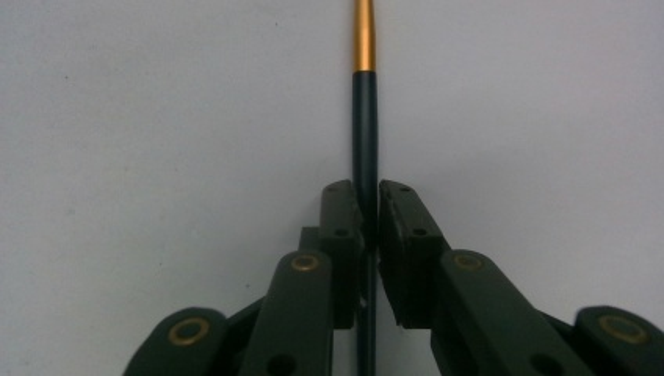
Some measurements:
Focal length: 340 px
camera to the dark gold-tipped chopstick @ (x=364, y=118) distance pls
10.9 cm from the camera.

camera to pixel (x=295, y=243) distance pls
11.2 cm from the camera.

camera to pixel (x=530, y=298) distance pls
12.0 cm from the camera.

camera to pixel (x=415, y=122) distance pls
11.5 cm from the camera.

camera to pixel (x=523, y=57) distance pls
11.8 cm from the camera.

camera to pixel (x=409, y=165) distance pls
11.5 cm from the camera.

